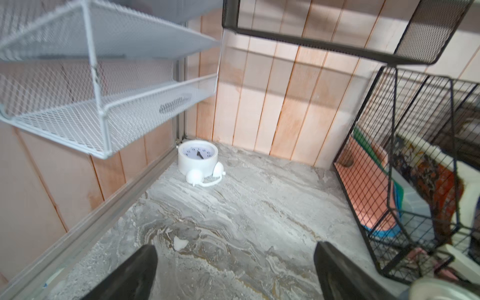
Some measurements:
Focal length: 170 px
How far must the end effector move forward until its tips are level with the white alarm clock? 23.1 centimetres
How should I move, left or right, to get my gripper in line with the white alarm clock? left
